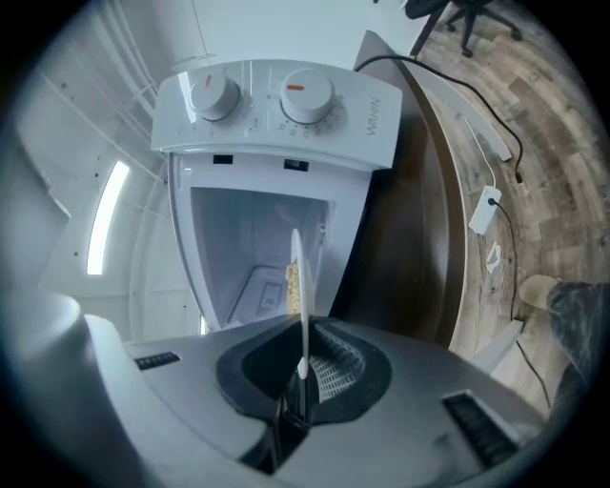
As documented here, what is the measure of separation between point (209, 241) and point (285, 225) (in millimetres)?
266

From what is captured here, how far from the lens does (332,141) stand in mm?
100

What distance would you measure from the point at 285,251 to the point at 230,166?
0.369 metres

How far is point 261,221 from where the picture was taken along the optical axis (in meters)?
0.427

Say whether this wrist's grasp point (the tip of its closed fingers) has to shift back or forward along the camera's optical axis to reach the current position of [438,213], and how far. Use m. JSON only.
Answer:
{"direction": "back", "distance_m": 0.031}

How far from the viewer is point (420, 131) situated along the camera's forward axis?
8.4 cm

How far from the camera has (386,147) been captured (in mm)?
101

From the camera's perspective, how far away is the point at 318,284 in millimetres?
198

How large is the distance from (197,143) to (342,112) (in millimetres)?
127

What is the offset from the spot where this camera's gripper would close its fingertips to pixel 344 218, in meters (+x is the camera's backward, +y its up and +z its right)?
(-0.053, 0.079, 0.051)

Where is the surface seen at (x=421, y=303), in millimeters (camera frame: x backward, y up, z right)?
(-80, -43, 81)

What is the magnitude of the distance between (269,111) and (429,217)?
0.143 meters

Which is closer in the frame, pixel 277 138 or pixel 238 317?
pixel 277 138

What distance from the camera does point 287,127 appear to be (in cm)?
9.4

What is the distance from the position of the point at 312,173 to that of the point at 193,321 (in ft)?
15.848

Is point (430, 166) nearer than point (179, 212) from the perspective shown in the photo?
Yes

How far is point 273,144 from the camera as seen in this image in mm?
103

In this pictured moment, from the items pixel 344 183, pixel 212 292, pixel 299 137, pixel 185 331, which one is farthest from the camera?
pixel 185 331

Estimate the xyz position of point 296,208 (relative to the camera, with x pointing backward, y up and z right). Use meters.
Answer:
(-0.420, 0.099, -0.027)

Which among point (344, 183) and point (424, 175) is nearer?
point (424, 175)

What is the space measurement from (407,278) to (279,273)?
0.426 metres

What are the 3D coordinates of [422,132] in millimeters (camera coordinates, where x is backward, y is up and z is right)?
(-82, 90, 97)

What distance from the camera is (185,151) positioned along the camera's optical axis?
0.111 meters

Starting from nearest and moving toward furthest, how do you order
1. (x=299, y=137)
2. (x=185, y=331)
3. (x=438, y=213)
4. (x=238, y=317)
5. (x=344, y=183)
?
(x=438, y=213) → (x=299, y=137) → (x=344, y=183) → (x=238, y=317) → (x=185, y=331)

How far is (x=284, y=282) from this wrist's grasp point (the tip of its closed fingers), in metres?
0.367

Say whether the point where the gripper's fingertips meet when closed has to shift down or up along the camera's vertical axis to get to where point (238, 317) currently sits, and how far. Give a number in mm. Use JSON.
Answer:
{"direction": "down", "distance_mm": 122}

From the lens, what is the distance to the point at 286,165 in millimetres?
134
